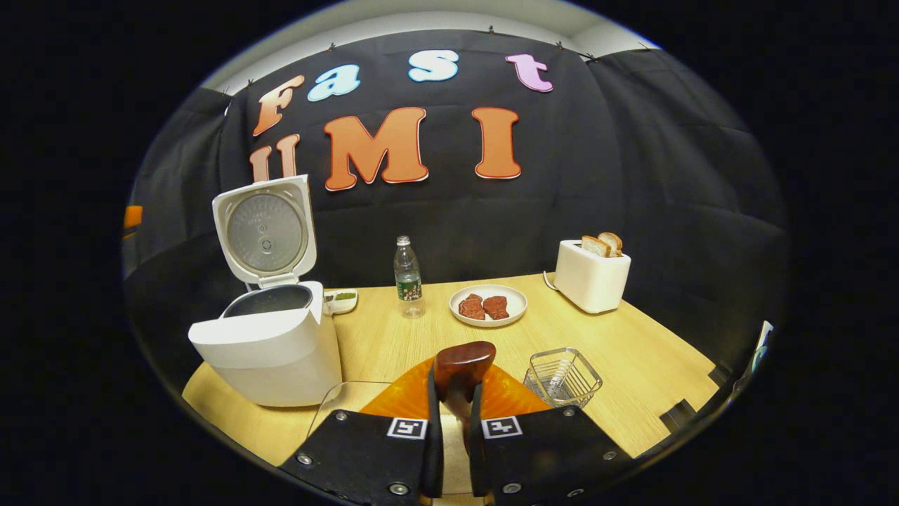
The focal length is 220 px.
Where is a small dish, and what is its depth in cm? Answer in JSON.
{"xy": [488, 290], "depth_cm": 60.8}
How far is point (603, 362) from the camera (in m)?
0.262
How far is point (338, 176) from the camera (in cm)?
63.2
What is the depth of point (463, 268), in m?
0.761
